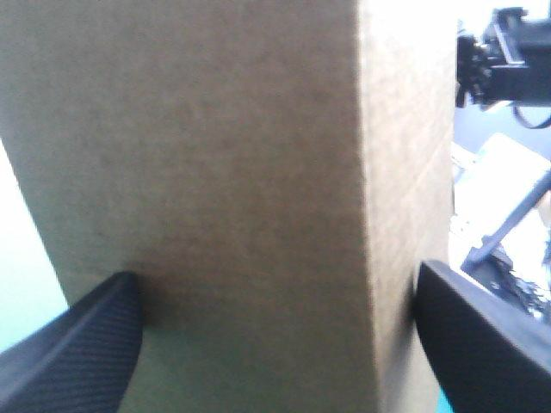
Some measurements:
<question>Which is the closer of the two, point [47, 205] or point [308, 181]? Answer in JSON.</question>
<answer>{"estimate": "point [308, 181]"}</answer>
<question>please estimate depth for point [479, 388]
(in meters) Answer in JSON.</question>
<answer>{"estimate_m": 0.088}</answer>
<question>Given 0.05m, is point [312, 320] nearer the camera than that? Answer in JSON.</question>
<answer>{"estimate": false}</answer>
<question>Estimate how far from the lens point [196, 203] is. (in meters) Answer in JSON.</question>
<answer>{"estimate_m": 0.099}</answer>
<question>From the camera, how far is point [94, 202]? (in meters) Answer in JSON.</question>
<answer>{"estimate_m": 0.114}</answer>
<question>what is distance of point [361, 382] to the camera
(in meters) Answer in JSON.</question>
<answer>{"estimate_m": 0.098}</answer>
